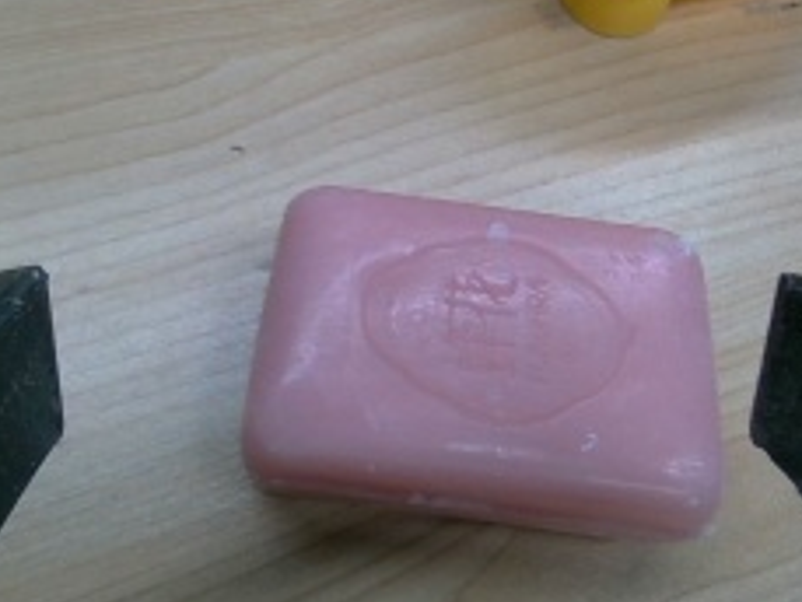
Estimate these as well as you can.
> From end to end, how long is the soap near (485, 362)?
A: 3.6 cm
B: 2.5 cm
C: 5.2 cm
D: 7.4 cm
D
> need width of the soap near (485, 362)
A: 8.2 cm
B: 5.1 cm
B
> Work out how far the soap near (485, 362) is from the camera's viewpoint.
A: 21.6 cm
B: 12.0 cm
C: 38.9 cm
B
